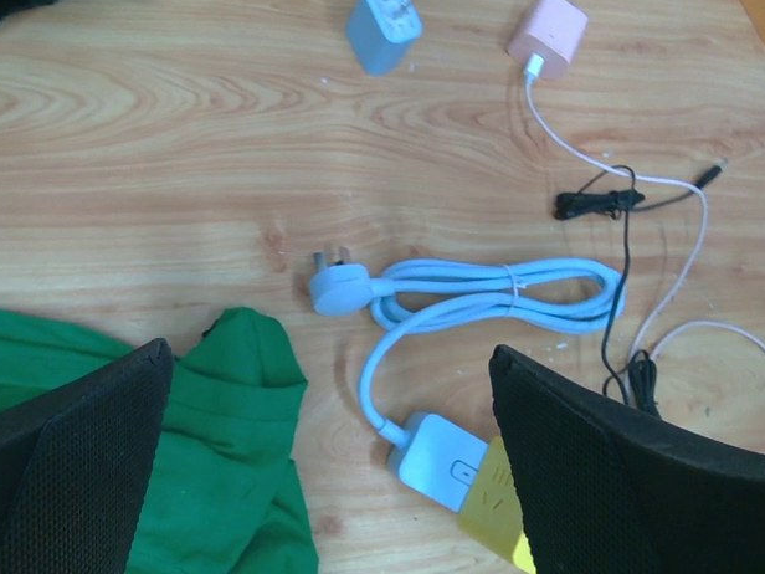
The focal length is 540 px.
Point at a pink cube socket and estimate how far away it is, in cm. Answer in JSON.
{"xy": [552, 27], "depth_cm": 36.9}
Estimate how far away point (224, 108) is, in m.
0.334
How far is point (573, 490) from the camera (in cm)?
9.5
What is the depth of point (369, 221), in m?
0.348
